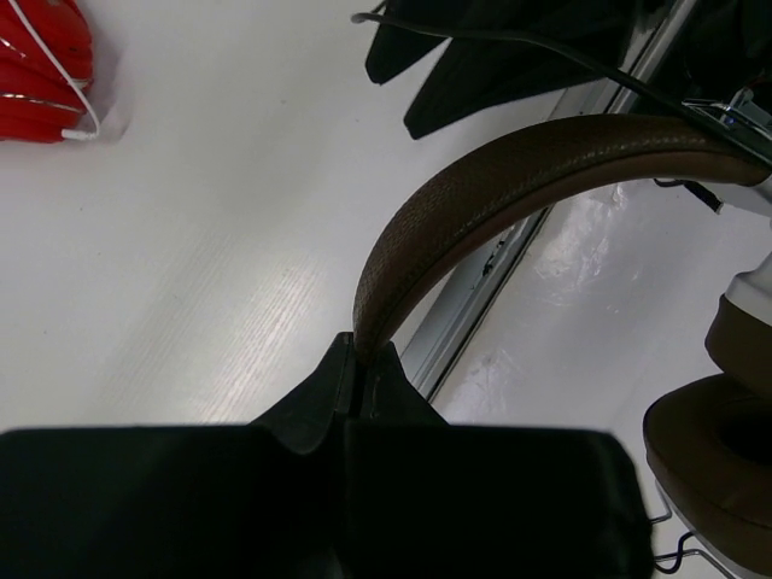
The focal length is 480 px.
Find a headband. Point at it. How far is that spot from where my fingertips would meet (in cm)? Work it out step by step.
Where the fingertips would meet: at (366, 347), depth ≈ 14.9 cm
Headband: at (531, 170), depth ≈ 10.6 cm
Ahead = object depth - fingertip depth = 10.6 - 14.9 = -4.3 cm
Right of the fingertips ≈ 3.9 cm
Down from the fingertips ≈ -4.4 cm
Distance = √(ahead² + right² + down²) = √((-4.3)² + 3.9² + (-4.4)²) = 7.3 cm
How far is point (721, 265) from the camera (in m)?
0.417
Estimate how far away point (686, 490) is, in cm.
15.2
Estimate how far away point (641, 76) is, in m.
0.401
